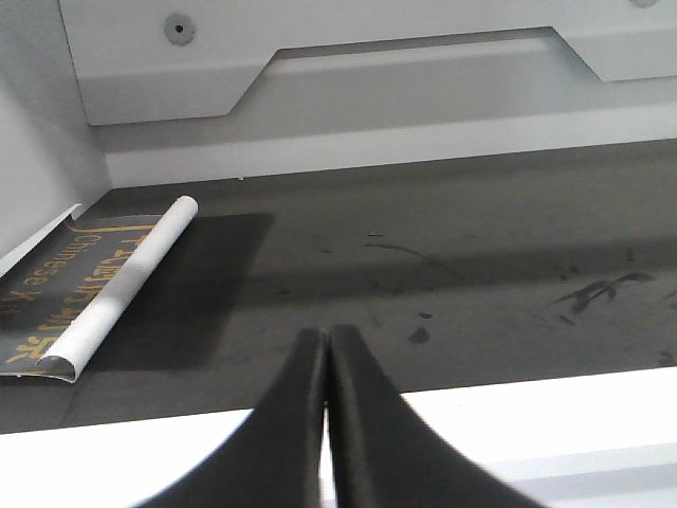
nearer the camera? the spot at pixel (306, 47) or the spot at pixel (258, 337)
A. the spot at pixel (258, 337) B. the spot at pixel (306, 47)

A.

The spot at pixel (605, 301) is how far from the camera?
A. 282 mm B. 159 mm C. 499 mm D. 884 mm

C.

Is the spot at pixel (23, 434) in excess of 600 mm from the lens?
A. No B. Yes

A.

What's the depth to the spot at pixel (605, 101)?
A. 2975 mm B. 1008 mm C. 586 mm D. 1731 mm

B.

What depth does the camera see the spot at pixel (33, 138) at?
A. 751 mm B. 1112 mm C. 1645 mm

A.

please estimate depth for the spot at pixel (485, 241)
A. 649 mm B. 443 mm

A.

